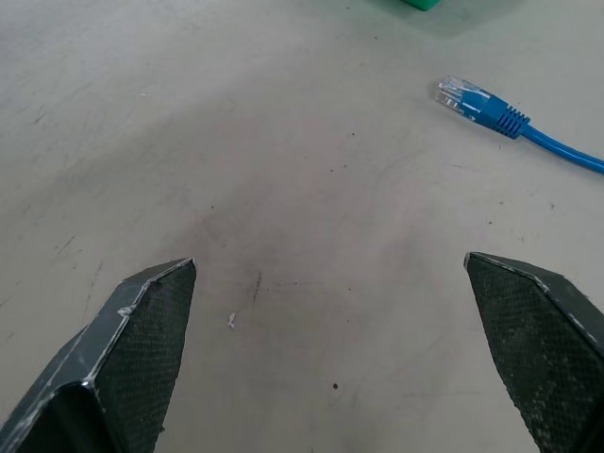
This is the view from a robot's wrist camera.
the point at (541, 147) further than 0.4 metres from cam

no

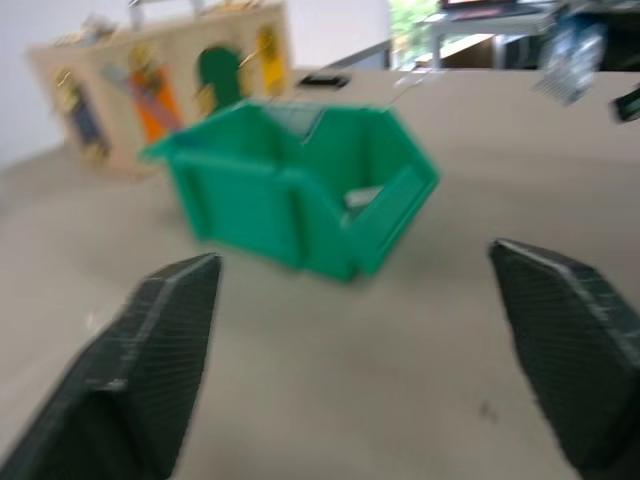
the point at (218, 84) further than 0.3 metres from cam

yes

